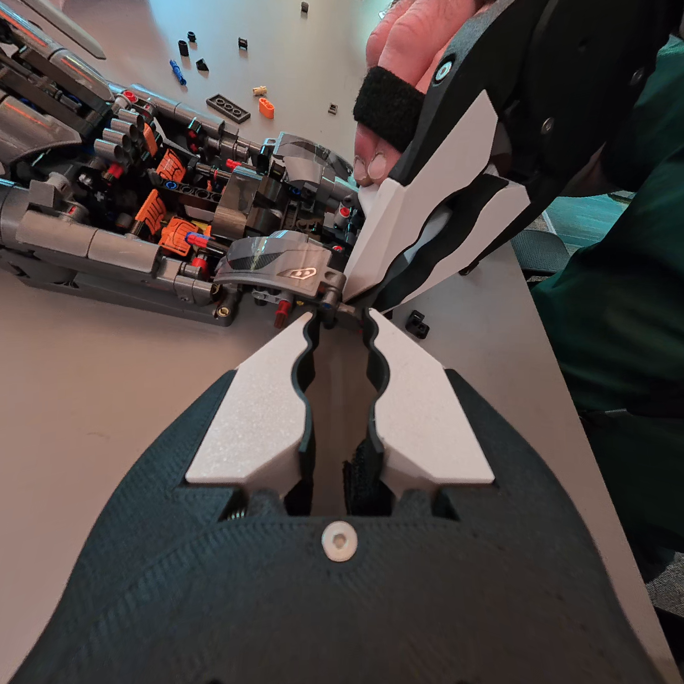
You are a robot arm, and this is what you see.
**What depth does the camera see point 186,249 at? (in centimetres) Return JSON.**
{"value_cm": 15.1}

**Depth to point 59,336, please. (in centimetres) Return JSON.**
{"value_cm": 14.2}

**For this image, determine the depth of point 144,321. (in centimetres) Return JSON.**
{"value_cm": 15.6}

**Say which is nearer to the lens: point 290,451 or point 672,113. Return JSON.**
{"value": "point 290,451"}

**Is point 271,47 located more distant from the camera compared to point 127,181? Return JSON.**
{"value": true}

